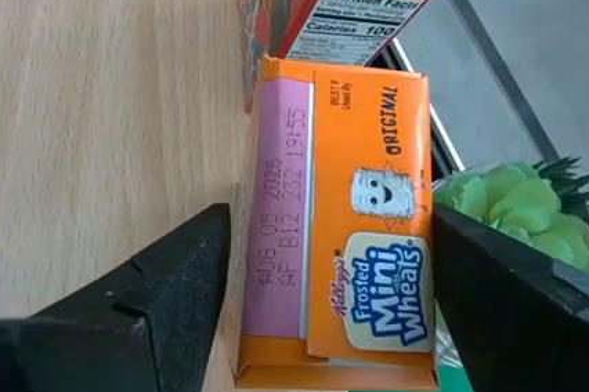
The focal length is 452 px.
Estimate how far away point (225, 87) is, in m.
0.231
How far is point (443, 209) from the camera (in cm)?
10.0
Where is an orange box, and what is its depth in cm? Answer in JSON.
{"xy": [337, 236], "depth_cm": 9.4}
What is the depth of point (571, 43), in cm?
177.9
